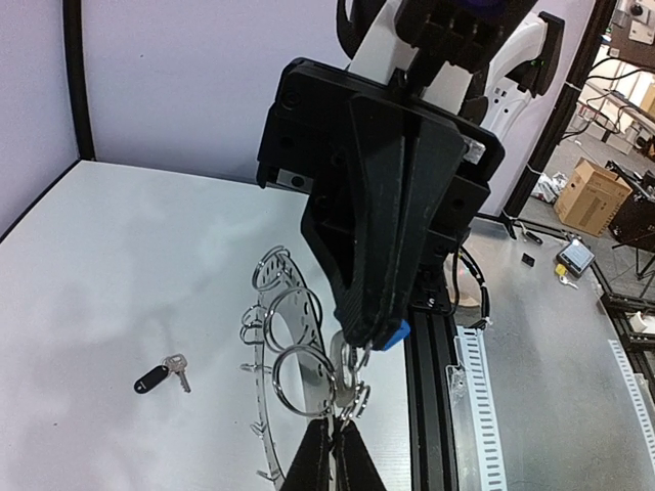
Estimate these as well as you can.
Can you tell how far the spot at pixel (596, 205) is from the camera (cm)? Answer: around 227.5 centimetres
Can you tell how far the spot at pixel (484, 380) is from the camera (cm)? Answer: around 43.1 centimetres
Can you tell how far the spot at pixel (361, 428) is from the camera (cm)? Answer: around 36.6 centimetres
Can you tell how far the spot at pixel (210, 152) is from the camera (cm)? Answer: around 69.6 centimetres
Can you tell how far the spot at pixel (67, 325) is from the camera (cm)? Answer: around 37.9 centimetres
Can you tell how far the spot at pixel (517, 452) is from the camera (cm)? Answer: around 35.0 centimetres
